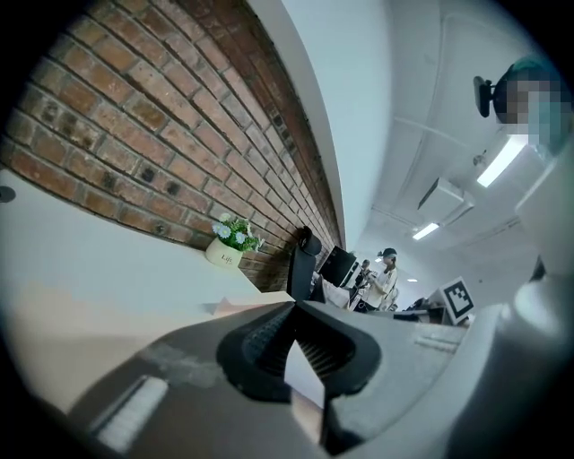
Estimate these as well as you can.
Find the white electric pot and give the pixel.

There isn't a white electric pot in this view.

